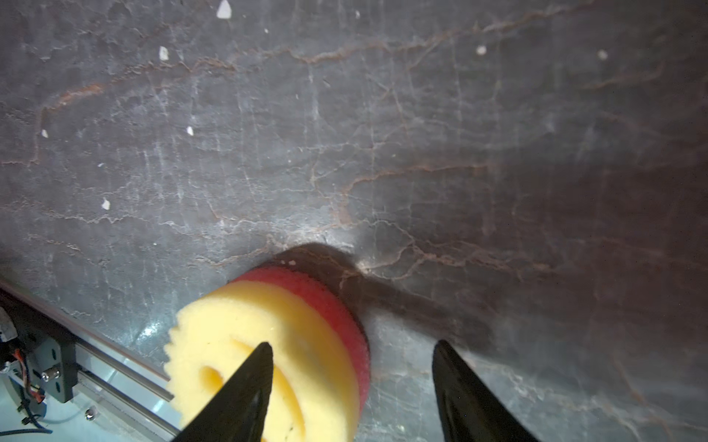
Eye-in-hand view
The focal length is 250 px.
Are the camera and the spot at (481,116) separated by more than 200 mm? (Y/N) Answer: N
Would you say the spot at (556,397) or the spot at (83,185) is farther from the camera? Answer in a sentence. Answer: Comparing the spot at (556,397) with the spot at (83,185), the object at greater depth is the spot at (83,185).
whether the spot at (289,272) is farther from the viewer than the spot at (608,29)
(Y/N) Answer: Y
